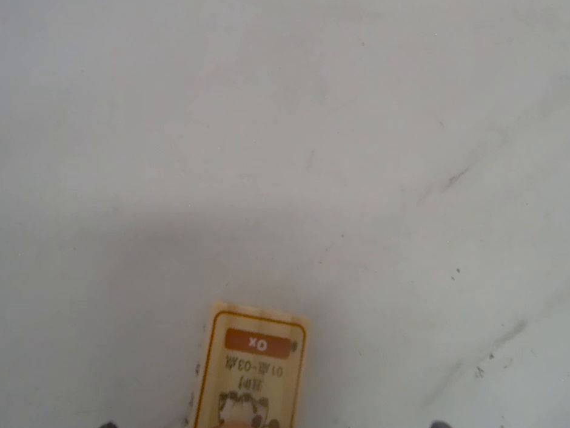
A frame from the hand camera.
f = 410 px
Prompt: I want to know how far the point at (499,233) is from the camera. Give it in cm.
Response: About 14.5 cm

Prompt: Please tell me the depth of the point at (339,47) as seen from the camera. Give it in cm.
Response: About 14.6 cm

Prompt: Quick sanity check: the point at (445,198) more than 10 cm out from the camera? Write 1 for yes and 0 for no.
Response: 1

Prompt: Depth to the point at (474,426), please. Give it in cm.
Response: About 13.5 cm

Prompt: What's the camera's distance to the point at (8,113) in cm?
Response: About 12.7 cm

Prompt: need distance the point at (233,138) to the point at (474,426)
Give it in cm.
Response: About 11.9 cm

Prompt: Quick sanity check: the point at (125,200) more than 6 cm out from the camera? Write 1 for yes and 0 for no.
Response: 1

